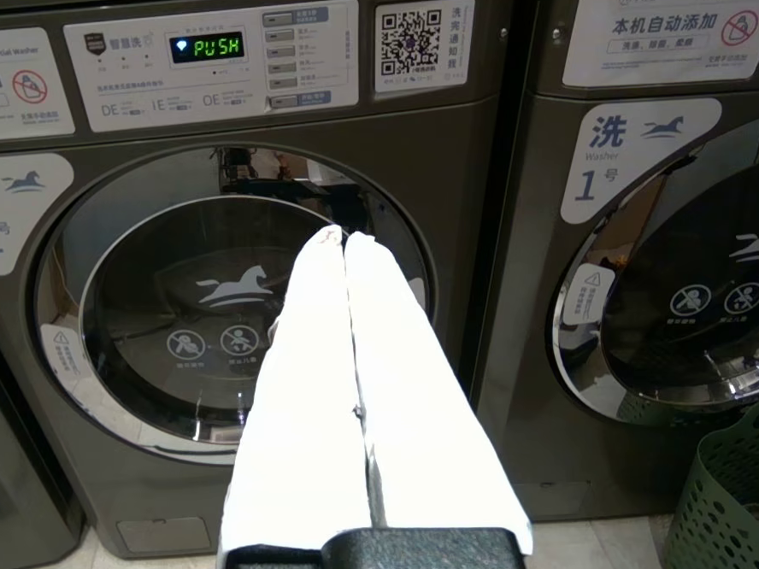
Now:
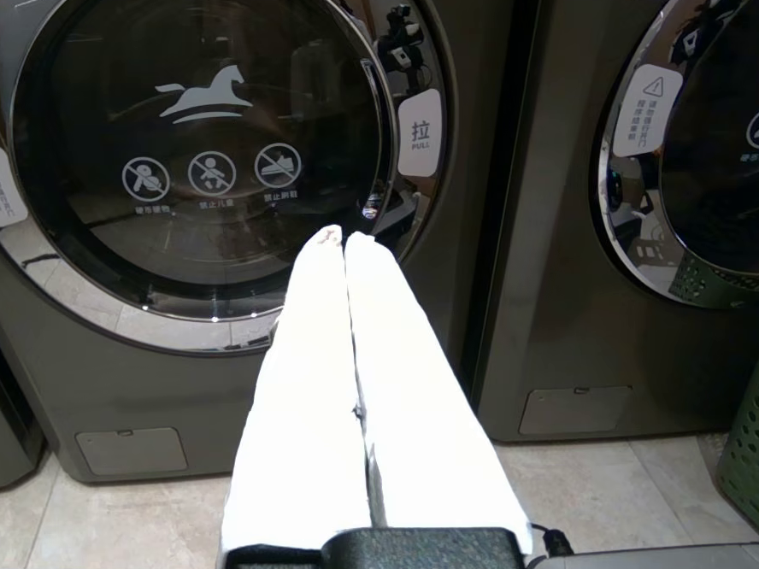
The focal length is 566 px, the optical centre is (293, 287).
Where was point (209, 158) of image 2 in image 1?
[238, 330]
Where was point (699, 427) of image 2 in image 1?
[651, 509]
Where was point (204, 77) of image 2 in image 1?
[235, 274]
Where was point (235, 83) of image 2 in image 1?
[259, 278]
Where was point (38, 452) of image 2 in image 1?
[79, 528]
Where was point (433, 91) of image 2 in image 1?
[419, 280]
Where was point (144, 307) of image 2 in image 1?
[181, 434]
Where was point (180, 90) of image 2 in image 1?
[216, 284]
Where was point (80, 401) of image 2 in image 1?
[123, 499]
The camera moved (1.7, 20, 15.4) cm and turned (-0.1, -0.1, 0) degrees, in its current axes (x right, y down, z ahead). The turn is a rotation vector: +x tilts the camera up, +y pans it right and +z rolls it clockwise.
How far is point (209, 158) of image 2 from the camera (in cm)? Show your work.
Match in image 1: (238, 330)
Lens distortion: small
Without the rotation = (238, 330) rotated by (0.1, 0.1, 0) degrees = (239, 329)
Shift in y = 329 - 158 = 171 px
Pixels from centre = 329 - 287 = 42 px
Depth = (focal length * move down - pixels from centre * move ahead) / shift = (566 * 20 - 42 * 15.4) / 171 = (11320 - 646.8) / 171 = 10673.2 / 171 = 62.4 cm
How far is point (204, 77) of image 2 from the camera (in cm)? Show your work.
Match in image 1: (235, 274)
Lens distortion: small
Without the rotation = (235, 274) rotated by (0.1, 0.1, 0) degrees = (236, 273)
Shift in y = 273 - 77 = 196 px
Pixels from centre = 273 - 287 = -14 px
Depth = (focal length * move down - pixels from centre * move ahead) / shift = (566 * 20 - (-14) * 15.4) / 196 = (11320 - (-215.6)) / 196 = 11535.6 / 196 = 58.9 cm
